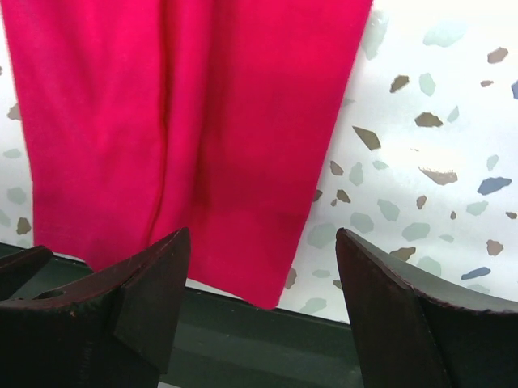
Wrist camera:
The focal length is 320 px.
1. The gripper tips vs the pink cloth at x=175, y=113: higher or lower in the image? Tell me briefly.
The gripper tips are lower in the image.
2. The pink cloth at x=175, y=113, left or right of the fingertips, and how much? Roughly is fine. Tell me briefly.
Around 0.05 metres left.
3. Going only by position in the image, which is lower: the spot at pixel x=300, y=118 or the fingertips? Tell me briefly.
The fingertips are lower in the image.
